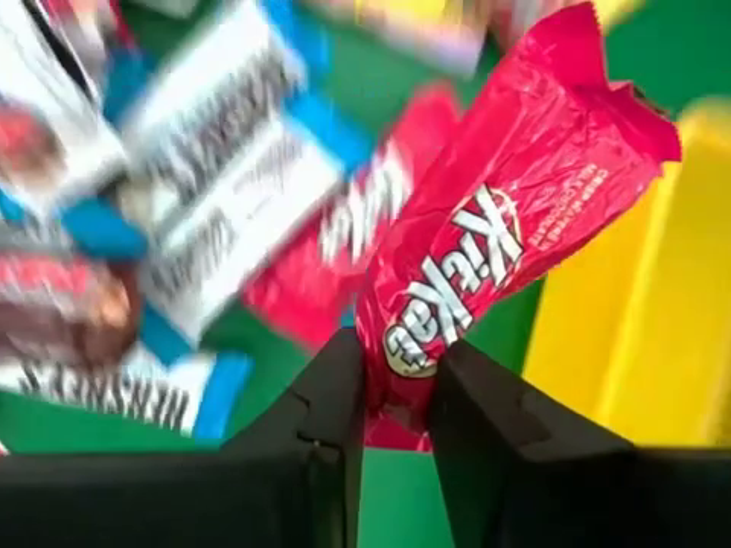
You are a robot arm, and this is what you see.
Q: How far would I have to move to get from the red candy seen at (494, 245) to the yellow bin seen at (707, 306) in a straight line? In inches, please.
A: about 6.6 in
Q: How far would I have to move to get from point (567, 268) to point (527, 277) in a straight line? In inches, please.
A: about 3.5 in
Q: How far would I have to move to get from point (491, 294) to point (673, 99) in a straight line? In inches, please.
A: about 5.9 in
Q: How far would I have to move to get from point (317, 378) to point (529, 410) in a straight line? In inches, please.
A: about 1.2 in
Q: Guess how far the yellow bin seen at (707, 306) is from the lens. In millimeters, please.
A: about 204 mm
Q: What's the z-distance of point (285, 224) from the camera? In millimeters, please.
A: about 152 mm
